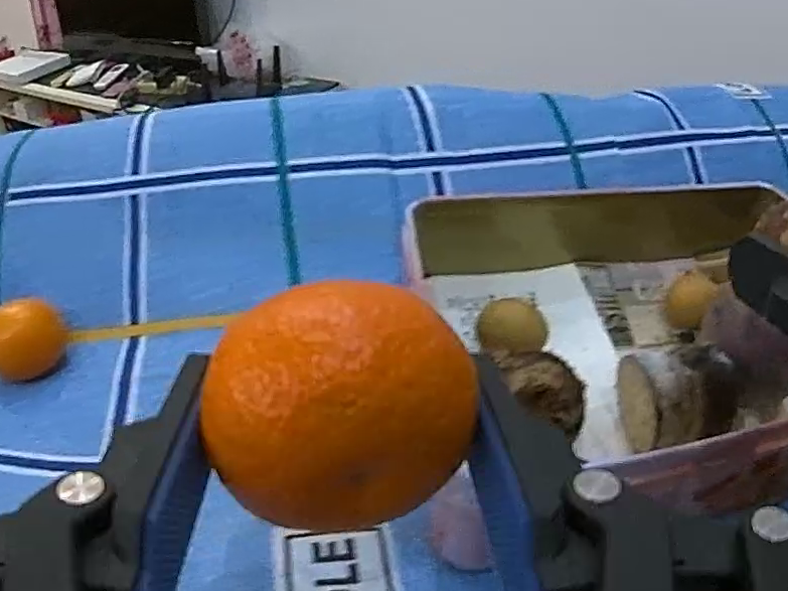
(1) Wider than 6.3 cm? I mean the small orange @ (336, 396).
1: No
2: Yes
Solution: 1
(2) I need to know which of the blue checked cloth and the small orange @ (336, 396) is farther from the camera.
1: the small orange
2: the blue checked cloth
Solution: 2
